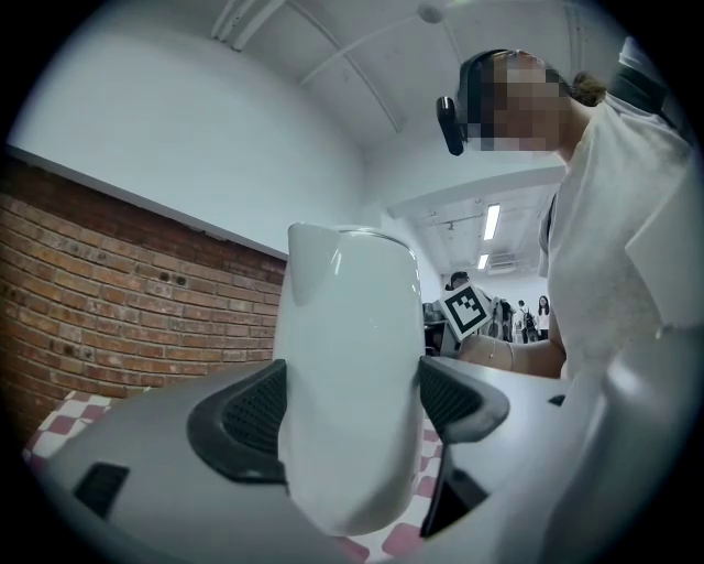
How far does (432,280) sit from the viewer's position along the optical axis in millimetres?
4261

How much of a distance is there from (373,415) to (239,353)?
0.829 m

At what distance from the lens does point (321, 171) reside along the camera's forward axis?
1.056m

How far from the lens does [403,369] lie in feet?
0.253

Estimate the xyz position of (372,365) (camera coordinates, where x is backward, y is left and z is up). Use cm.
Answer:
(-7.2, -0.9, -3.9)

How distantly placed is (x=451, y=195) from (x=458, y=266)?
4185 millimetres

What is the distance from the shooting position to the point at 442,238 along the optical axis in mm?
3401

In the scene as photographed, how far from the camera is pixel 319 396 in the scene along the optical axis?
0.069 meters

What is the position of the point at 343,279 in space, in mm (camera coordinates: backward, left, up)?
(-79, 4, 1)

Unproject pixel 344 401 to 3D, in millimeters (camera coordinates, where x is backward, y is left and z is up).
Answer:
(-68, 3, -57)

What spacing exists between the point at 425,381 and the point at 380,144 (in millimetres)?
2294

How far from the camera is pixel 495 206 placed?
2.025 metres

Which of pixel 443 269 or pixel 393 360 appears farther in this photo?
pixel 443 269

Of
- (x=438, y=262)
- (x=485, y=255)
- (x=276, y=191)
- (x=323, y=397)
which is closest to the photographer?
(x=323, y=397)

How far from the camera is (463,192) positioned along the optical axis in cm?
112.5

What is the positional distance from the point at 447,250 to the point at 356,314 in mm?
4638

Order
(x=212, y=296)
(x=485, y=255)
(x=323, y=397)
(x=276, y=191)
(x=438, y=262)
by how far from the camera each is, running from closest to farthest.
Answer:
(x=323, y=397), (x=212, y=296), (x=276, y=191), (x=485, y=255), (x=438, y=262)

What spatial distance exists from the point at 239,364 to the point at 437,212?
3259 mm

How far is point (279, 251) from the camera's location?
75.6cm

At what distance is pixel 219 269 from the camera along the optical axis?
62.5 cm

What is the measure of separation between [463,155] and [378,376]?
175.6cm

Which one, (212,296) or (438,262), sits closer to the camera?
(212,296)
